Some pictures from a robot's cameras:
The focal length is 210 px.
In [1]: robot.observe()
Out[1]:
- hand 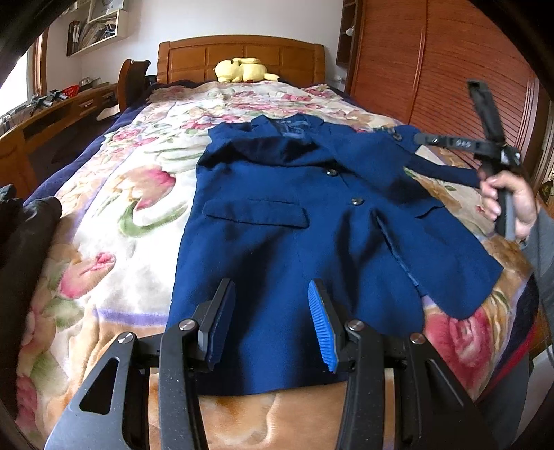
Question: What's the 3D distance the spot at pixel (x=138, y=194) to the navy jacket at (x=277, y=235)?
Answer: 9.5 inches

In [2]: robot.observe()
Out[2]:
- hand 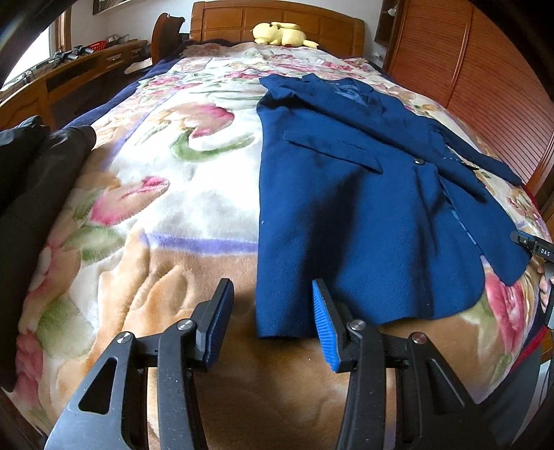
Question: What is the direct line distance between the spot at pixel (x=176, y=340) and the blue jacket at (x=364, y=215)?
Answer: 6.2 inches

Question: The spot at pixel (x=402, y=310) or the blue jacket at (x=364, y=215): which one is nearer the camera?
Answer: The spot at pixel (x=402, y=310)

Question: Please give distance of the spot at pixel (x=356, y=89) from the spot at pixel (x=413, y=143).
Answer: 10.5 inches

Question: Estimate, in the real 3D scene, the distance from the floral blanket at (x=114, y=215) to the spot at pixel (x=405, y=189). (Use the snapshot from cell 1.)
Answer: 19.4 inches

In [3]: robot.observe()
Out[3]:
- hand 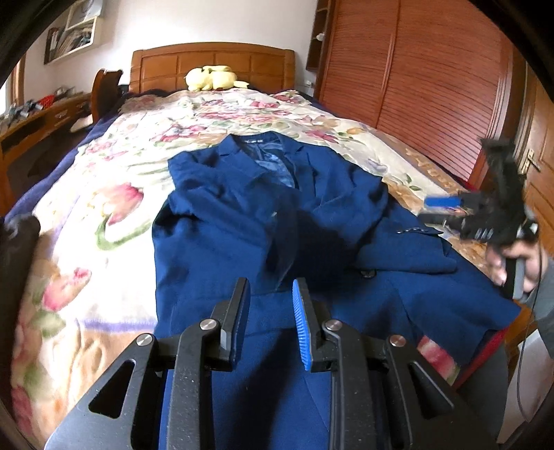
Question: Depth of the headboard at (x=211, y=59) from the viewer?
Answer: 49.2 inches

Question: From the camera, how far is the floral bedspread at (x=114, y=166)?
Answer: 16.3 inches

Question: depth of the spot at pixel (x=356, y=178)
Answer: 16.5 inches

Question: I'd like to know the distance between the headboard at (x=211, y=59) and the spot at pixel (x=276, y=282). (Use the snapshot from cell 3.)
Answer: 72.8 inches

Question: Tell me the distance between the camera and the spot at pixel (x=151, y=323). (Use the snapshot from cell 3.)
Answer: 6.8 inches

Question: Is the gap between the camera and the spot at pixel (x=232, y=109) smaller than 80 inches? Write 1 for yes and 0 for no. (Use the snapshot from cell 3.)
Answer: 1

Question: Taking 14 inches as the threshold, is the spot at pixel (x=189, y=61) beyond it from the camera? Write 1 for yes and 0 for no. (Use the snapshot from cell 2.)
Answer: 1

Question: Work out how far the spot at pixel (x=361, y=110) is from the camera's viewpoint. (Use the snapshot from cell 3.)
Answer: 43.2 inches

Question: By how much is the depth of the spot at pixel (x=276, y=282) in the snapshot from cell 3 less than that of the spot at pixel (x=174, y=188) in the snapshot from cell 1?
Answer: 4.4 inches

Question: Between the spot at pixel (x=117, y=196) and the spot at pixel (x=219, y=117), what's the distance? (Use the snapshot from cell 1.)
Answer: 20.1 inches

